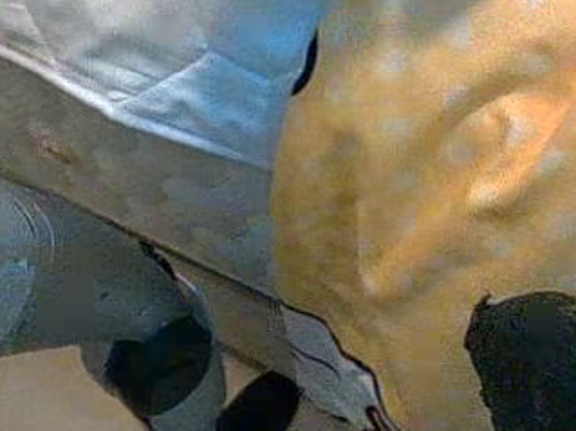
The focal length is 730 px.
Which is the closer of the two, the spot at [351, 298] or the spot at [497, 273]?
The spot at [497, 273].
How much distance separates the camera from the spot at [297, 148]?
About 14.2 inches.
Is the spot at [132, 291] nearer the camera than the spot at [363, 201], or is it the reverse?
The spot at [363, 201].
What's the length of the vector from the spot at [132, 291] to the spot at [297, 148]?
About 6.6 inches.
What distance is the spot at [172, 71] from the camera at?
About 16.3 inches.
